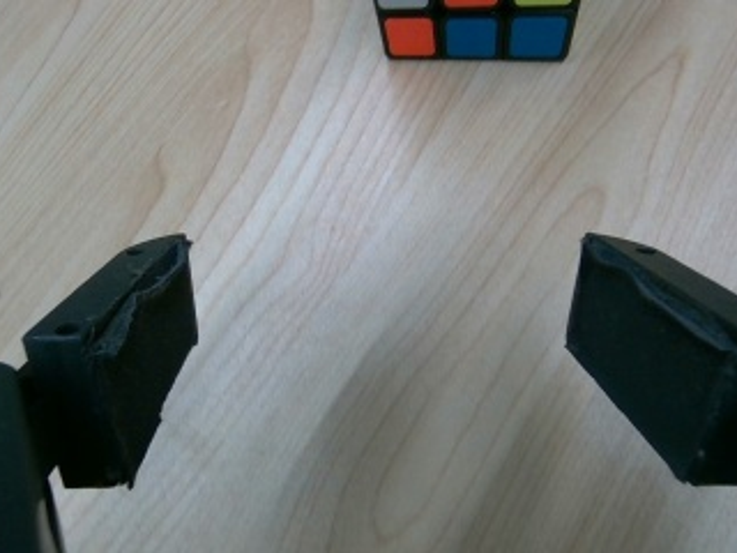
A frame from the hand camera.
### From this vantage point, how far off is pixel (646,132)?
approximately 139 mm

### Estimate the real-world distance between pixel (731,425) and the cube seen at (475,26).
approximately 123 mm

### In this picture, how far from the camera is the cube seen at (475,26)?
approximately 147 mm

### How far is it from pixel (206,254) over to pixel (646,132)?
approximately 132 mm

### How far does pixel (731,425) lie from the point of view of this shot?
approximately 69 mm

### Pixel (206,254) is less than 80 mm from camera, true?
no

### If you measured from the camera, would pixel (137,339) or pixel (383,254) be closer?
pixel (137,339)

